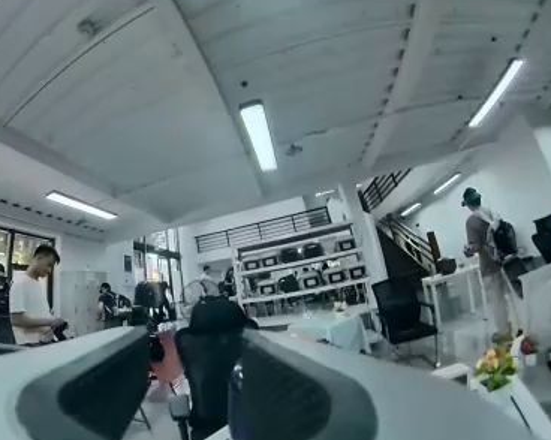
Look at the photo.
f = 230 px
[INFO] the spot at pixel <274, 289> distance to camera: 135.3 in.
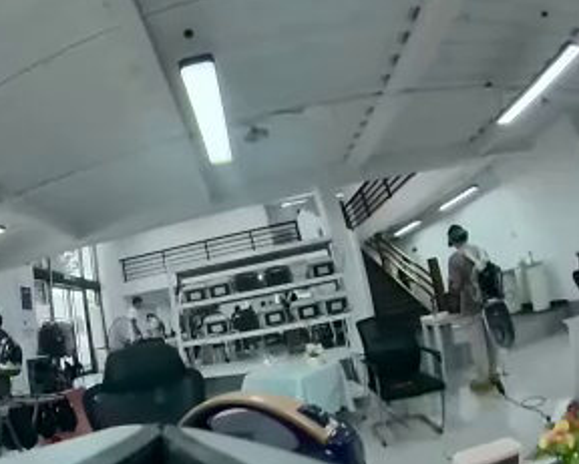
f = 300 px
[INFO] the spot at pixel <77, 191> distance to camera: 108.0 in.
